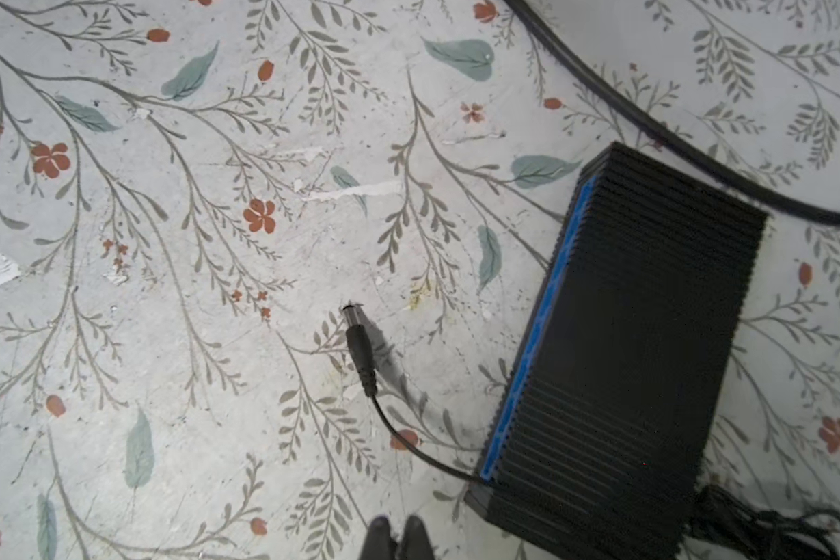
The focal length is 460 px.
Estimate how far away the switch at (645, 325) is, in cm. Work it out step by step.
Real size ≈ 13.8 cm
Endpoints: (564, 559), (696, 180)
Size in pixels = √((696 - 564)² + (559 - 180)²) = 401 px
Distance from the camera = focal length × real size / size in pixels = 460 × 13.8 / 401 = 15.8 cm
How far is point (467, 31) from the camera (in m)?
0.215
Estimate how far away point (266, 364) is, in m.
0.180
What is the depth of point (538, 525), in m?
0.151
